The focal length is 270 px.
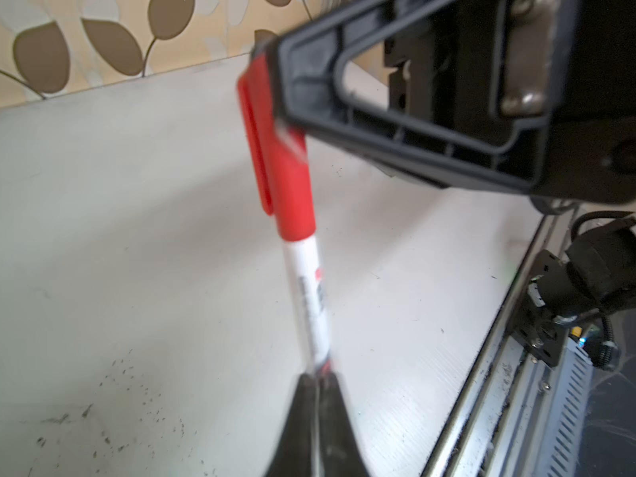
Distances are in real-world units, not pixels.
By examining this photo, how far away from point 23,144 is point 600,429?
834mm

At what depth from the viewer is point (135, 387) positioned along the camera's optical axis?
0.841 ft

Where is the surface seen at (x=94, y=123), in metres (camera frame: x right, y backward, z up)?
(-0.354, -0.421, 0.171)

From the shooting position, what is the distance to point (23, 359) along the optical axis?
9.85 inches

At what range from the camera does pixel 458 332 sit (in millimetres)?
357

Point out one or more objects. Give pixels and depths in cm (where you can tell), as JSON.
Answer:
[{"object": "pen", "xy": [311, 305], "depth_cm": 8.6}, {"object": "red cap", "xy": [289, 173]}]

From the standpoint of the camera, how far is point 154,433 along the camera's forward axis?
24.2 centimetres

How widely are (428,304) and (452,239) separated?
0.13 meters

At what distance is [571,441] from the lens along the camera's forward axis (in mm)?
306

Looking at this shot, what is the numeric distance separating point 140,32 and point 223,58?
17.8 cm

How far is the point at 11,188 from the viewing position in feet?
1.10

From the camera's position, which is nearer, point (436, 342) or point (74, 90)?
point (436, 342)

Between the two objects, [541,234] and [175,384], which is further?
[541,234]

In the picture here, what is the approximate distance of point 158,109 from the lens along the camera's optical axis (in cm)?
46.8

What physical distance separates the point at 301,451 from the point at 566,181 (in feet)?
0.32

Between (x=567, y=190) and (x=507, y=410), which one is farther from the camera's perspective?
(x=507, y=410)

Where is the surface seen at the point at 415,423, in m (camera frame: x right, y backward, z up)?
(0.107, -0.289, -0.189)

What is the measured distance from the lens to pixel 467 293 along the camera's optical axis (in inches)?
15.53
